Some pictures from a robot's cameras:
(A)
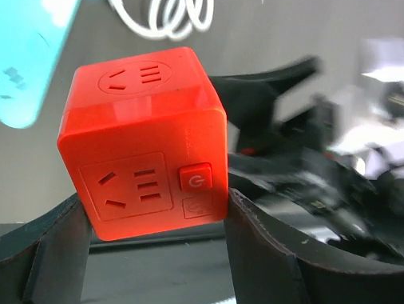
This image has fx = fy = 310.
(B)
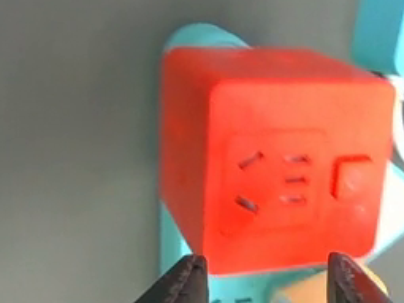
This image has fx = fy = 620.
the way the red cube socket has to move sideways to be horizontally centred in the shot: left.
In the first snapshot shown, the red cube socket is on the left.
